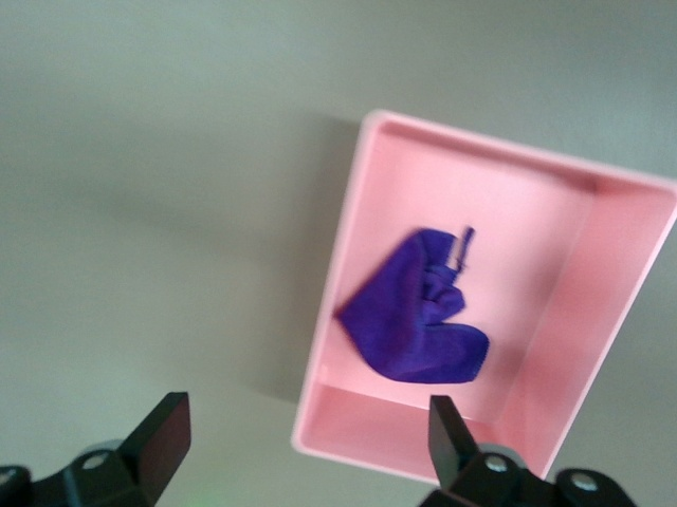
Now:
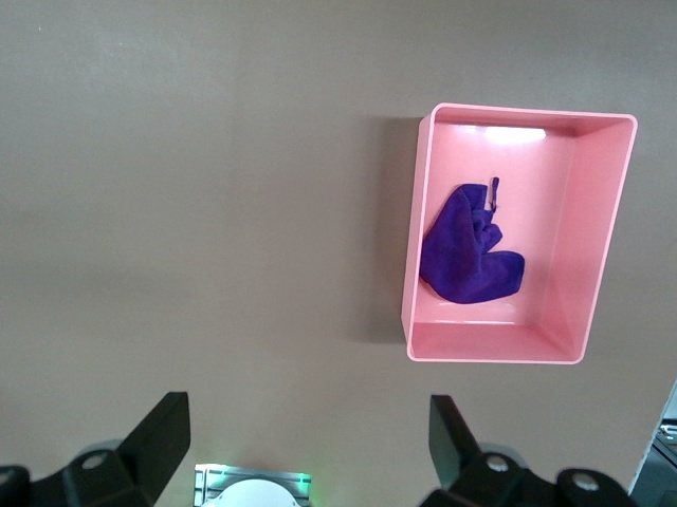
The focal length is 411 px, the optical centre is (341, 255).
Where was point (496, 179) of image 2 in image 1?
[471, 229]
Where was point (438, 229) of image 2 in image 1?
[380, 280]
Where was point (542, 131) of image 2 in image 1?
[549, 177]
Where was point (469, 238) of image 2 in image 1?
[412, 303]
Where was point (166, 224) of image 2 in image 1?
[39, 203]
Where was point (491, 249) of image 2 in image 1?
[447, 320]
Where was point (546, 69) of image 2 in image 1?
[572, 90]
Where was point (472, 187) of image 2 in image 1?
[434, 234]
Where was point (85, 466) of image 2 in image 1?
on the gripper
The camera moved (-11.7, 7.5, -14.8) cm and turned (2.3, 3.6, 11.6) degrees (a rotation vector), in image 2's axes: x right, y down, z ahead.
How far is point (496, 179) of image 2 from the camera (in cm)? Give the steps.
Match in image 1: (471, 229)
Lens distortion: small
Without the rotation = (471, 229) rotated by (-2.3, -3.6, -11.6) degrees = (437, 223)
Disparity in x = 437 - 496 = -59 px
Pixels from centre = 437 - 341 = 96 px
Depth = (focal length * move right - pixels from centre * move ahead) / disparity = (411 * (-11.7) - 96 * (-14.8)) / (-59) = (-4808.7 - (-1420.8)) / (-59) = -3387.9 / (-59) = 57.4 cm
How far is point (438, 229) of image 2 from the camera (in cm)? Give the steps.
Match in image 1: (380, 280)
Lens distortion: small
Without the rotation = (380, 280) rotated by (-2.3, -3.6, -11.6) degrees = (360, 291)
Disparity in x = 360 - 438 = -78 px
Pixels from centre = 360 - 341 = 19 px
Depth = (focal length * move right - pixels from centre * move ahead) / disparity = (411 * (-11.7) - 19 * (-14.8)) / (-78) = (-4808.7 - (-281.2)) / (-78) = -4527.5 / (-78) = 58.0 cm
